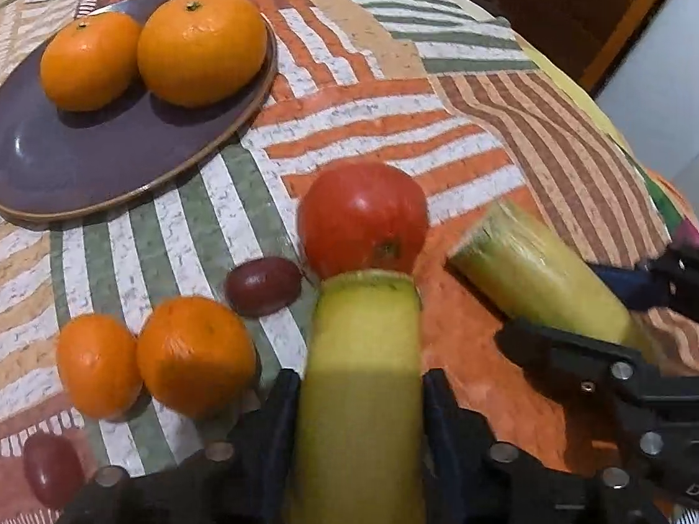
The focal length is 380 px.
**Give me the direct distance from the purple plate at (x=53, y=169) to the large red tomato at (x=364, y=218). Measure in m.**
Approximately 0.163 m.

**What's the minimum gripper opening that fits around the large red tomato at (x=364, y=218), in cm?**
That'd be about 4.2 cm.

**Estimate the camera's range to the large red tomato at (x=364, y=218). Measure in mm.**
I'd estimate 111 mm.

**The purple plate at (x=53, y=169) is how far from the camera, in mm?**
The purple plate at (x=53, y=169) sits about 138 mm away.

